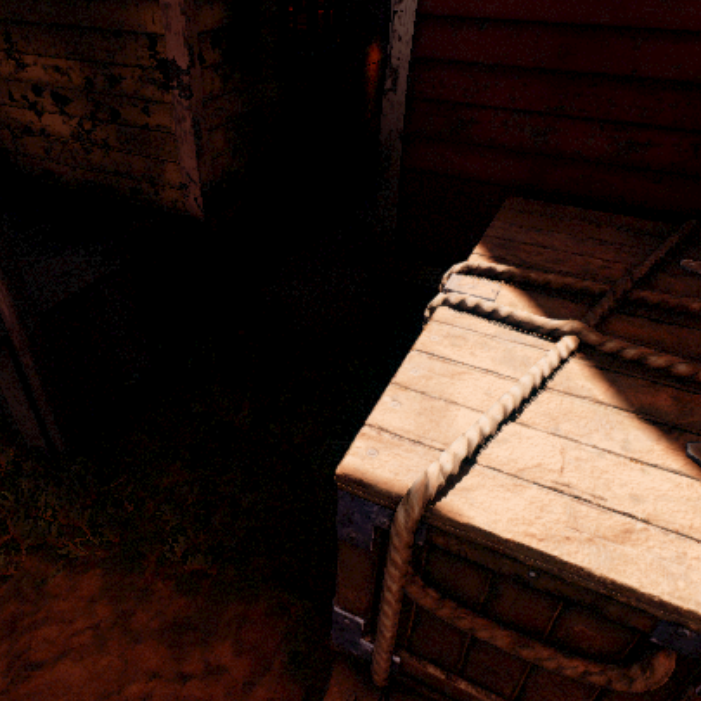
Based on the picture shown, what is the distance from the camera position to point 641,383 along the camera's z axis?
5.49ft

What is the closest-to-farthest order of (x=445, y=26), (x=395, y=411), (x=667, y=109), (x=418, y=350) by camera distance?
(x=395, y=411)
(x=418, y=350)
(x=667, y=109)
(x=445, y=26)

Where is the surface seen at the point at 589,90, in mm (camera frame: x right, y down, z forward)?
(1252, -1366, 3010)

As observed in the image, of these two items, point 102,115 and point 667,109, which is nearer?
point 667,109

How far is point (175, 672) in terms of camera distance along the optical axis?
260 centimetres

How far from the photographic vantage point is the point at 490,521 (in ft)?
4.09

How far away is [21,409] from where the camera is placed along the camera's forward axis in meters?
3.36

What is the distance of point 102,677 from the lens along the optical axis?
2.56 metres

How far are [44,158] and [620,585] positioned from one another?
534 centimetres

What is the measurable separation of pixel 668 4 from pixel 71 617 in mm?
4193

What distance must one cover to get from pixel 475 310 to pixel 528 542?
894 mm

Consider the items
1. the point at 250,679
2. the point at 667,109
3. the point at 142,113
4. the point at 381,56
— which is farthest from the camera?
the point at 381,56

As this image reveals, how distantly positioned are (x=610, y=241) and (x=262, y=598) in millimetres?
2441

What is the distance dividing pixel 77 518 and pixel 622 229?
3.29 m

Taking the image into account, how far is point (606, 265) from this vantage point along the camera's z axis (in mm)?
2254

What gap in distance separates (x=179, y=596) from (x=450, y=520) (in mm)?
2220

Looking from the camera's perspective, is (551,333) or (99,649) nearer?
(551,333)

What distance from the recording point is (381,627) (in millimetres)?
1544

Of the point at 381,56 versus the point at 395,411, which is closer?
the point at 395,411

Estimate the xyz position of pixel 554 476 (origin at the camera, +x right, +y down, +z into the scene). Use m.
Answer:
(0.48, 0.30, 1.35)

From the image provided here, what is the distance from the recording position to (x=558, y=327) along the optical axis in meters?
1.80

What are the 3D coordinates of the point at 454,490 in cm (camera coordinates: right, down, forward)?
(24, 33, 131)

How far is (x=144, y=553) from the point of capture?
3.10 m
